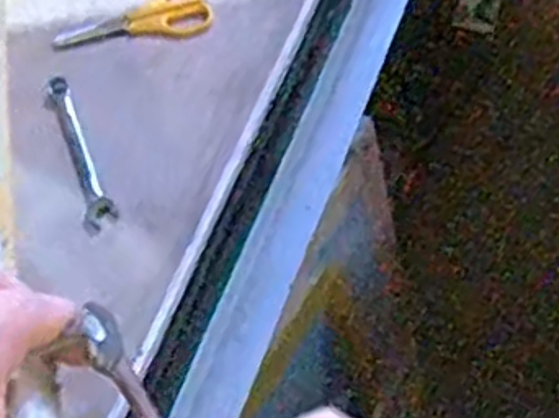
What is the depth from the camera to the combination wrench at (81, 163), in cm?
73.6
